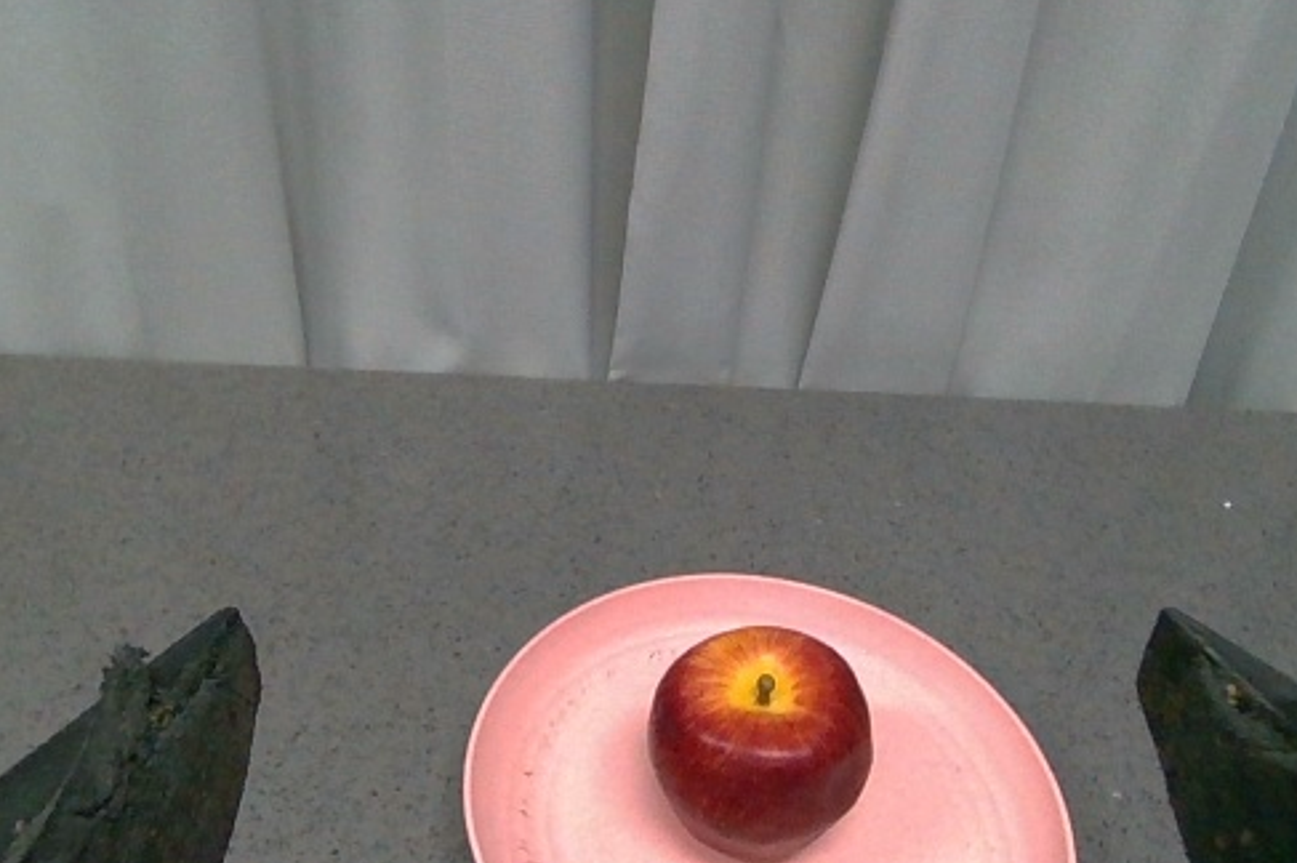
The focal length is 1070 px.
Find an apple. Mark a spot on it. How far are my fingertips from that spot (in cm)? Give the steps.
Where the fingertips would meet: at (697, 642), depth ≈ 10.2 cm
Apple: at (760, 741), depth ≈ 36.0 cm
Forward = object depth − fingertip depth = 36.0 − 10.2 = 25.8 cm
Right of the fingertips ≈ 4.8 cm
Down from the fingertips ≈ 8.1 cm
Straight-line distance = √(forward² + right² + down²) = √(25.8² + 4.8² + 8.1²) = 27.5 cm
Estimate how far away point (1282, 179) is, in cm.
65.8
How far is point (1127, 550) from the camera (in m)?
0.58
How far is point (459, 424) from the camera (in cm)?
65.6
